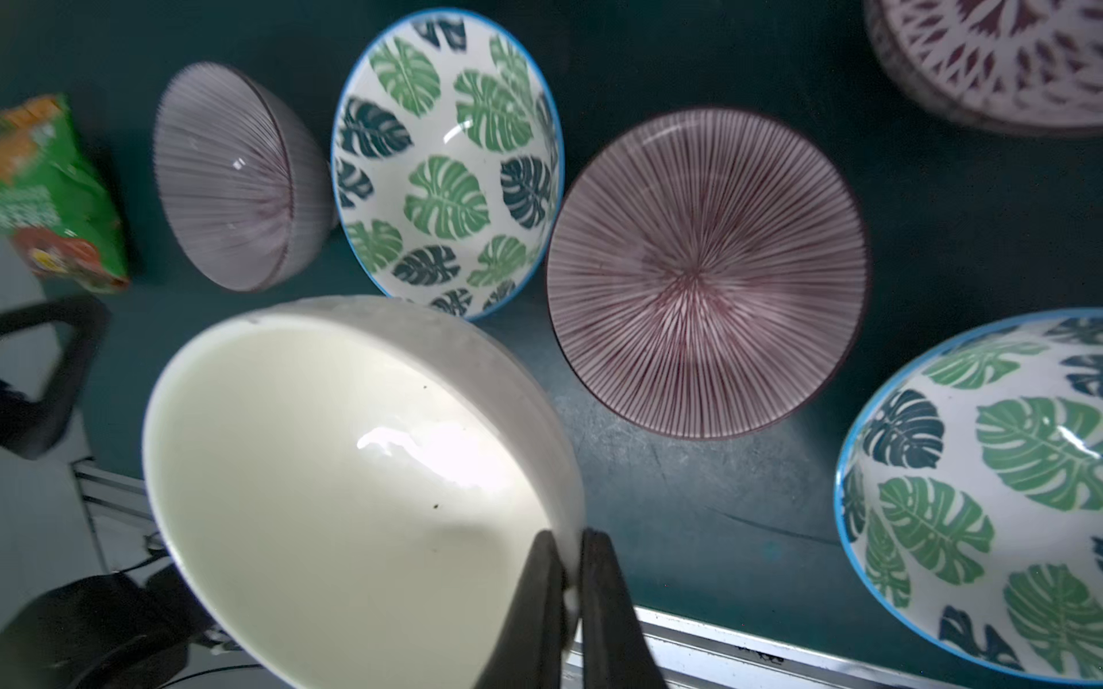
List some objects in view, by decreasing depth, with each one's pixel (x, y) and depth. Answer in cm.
purple patterned bowl: [243, 184]; 25.5 cm
green leaf-patterned bowl: [447, 165]; 22.0 cm
purple patterned bowl: [708, 269]; 18.6 cm

